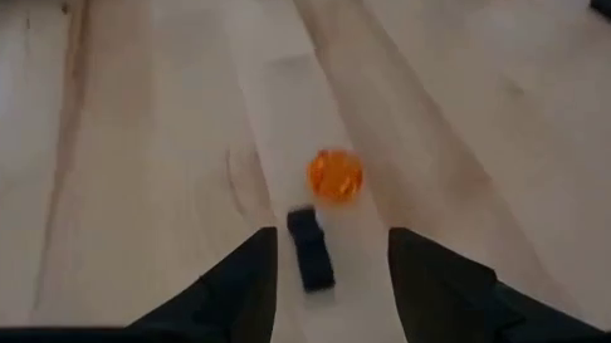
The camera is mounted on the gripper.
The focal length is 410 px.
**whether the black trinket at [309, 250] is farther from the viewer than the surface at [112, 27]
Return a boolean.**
false

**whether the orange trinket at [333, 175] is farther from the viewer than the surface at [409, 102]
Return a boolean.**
false

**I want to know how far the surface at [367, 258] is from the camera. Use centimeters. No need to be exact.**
15

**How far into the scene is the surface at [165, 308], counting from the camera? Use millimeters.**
64

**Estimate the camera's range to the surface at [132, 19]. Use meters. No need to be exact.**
0.27

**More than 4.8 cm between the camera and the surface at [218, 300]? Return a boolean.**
true

